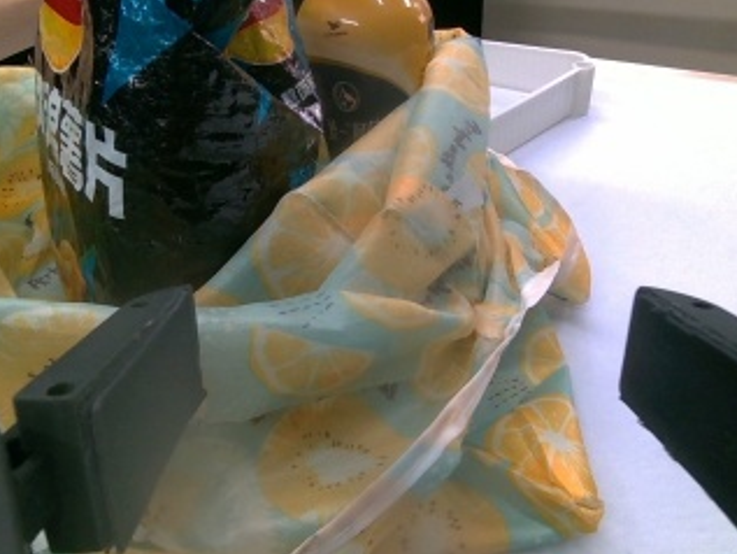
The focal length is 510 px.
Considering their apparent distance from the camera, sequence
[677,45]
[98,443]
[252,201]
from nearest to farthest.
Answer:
[98,443] → [252,201] → [677,45]

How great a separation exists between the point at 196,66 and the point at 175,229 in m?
0.041

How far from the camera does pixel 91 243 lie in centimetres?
13.7

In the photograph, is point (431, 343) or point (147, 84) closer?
point (147, 84)

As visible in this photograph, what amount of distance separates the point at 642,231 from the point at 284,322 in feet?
0.744

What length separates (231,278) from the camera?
13.5 centimetres

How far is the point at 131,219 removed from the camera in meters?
0.129

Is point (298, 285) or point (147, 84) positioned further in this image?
point (298, 285)

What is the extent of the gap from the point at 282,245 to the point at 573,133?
1.002ft

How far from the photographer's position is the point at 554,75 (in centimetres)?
41.3

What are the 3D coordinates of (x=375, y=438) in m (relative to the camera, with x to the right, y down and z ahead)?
(0.002, 0.044, 0.139)

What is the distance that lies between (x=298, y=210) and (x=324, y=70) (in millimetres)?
90

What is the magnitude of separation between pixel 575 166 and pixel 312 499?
0.287 m

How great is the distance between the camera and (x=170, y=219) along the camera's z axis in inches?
5.12

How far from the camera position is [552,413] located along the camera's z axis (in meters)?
0.167

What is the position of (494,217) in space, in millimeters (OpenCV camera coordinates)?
(46, -22, 188)

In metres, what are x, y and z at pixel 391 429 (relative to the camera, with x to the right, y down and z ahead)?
(0.006, 0.042, 0.141)

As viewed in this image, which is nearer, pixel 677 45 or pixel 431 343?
pixel 431 343

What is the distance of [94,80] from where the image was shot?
0.380ft

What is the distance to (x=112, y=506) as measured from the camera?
0.204 ft

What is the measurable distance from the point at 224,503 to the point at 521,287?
110mm

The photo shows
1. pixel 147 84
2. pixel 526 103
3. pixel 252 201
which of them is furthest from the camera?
pixel 526 103

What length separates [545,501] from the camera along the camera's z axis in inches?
5.57
